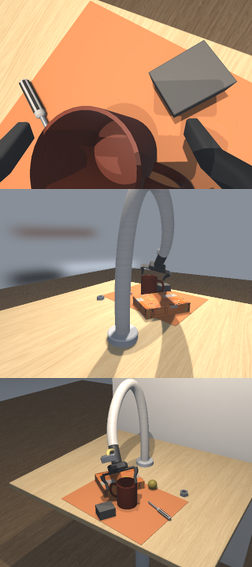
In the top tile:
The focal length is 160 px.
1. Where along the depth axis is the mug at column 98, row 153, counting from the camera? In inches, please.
8.3in, roughly.
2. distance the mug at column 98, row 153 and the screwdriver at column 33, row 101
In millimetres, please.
Roughly 127mm.
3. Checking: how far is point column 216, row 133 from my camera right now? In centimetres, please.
Close to 18.2cm.
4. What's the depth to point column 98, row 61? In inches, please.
Approximately 9.6in.
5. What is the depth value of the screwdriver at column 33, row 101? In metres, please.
I'd estimate 0.244m.
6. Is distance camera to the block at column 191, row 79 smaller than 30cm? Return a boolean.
true
